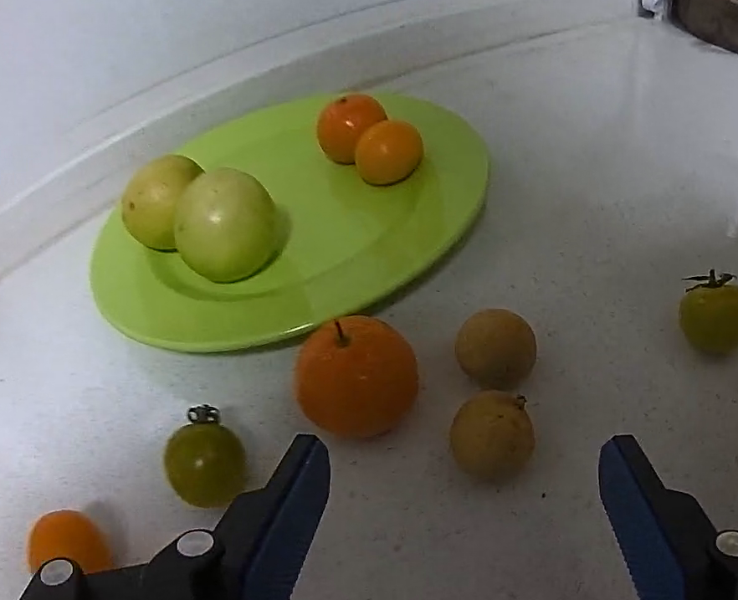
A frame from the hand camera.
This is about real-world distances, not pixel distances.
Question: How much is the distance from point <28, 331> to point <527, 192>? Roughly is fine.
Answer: Around 30 centimetres

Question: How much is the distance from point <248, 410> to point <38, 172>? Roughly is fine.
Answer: Around 26 centimetres

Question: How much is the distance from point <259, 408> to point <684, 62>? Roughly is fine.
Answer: Around 46 centimetres

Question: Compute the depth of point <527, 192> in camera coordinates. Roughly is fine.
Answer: Around 26 centimetres

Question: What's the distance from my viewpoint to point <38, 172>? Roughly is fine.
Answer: Around 31 centimetres

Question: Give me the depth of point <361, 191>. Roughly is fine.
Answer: Around 27 centimetres

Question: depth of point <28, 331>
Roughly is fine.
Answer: Around 26 centimetres

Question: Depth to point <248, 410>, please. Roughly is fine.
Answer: Around 19 centimetres

